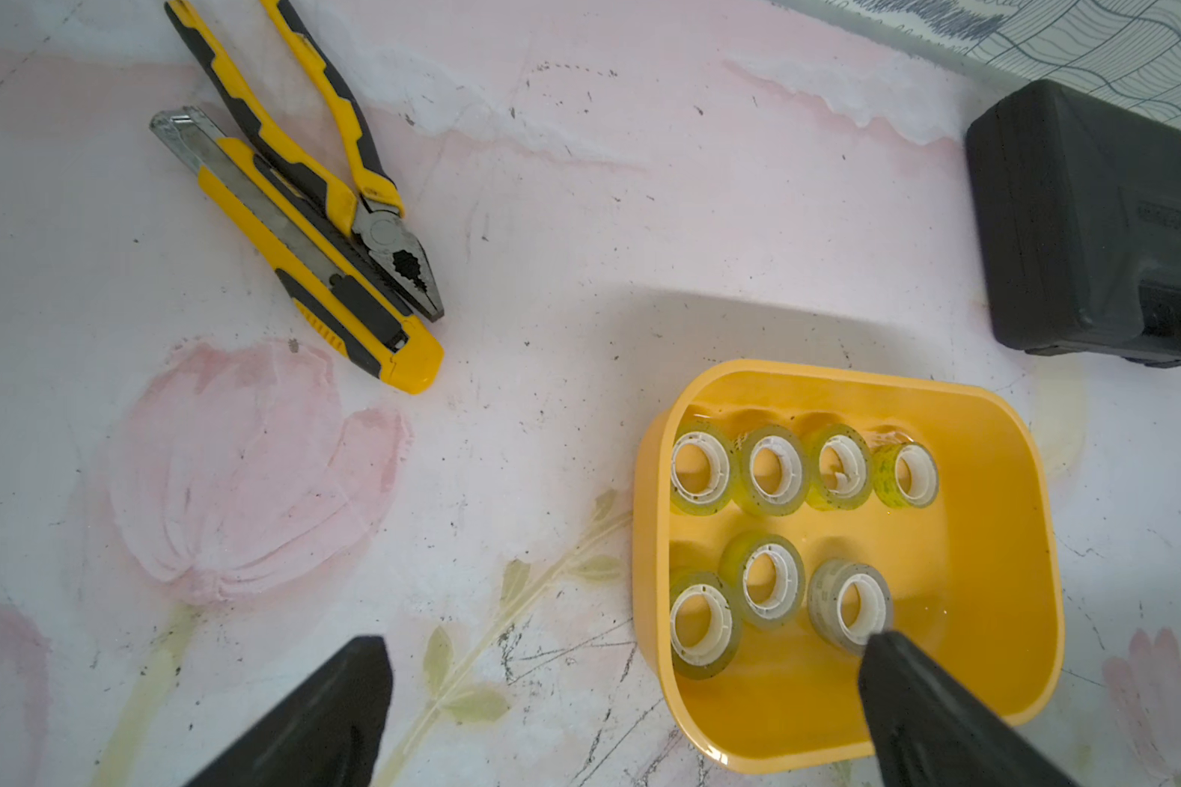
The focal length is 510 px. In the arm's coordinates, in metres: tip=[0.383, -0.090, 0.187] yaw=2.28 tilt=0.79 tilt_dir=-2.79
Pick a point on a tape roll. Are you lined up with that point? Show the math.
Tape roll: pixel (842, 574)
Spot straight below the gripper: (516, 576)
Gap right in the image ≈ 0.184 m
Gap up in the image ≈ -0.005 m
Image right, in the arm's axes = (cos(yaw), sin(yaw)) = (cos(2.28), sin(2.28)) = (-0.651, 0.759)
Image up, in the arm's axes = (-sin(yaw), cos(yaw)) = (-0.759, -0.651)
Move = gap right * image right + gap up * image up = 0.184 * (-0.651, 0.759) + (-0.005) * (-0.759, -0.651) = (-0.116, 0.143) m
New position = tip + move = (0.383, -0.090) + (-0.116, 0.143) = (0.267, 0.053) m
Distance to move = sqrt((-0.116)^2 + 0.143^2) = 0.184 m
Lined up (within 0.02 m)? 0.184 >= 0.02, so no
